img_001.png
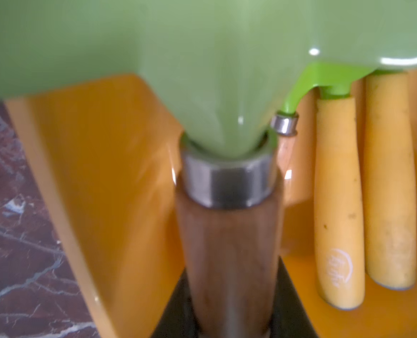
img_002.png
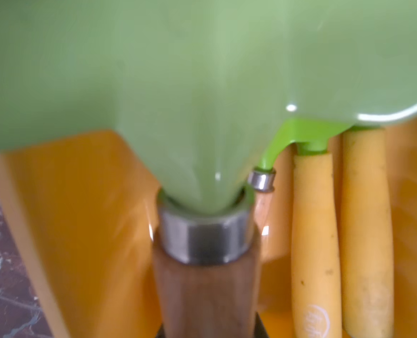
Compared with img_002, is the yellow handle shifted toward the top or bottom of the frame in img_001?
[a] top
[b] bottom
a
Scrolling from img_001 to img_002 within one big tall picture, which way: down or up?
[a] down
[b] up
b
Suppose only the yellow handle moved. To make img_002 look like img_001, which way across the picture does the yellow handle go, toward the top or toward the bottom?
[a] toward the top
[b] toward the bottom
a
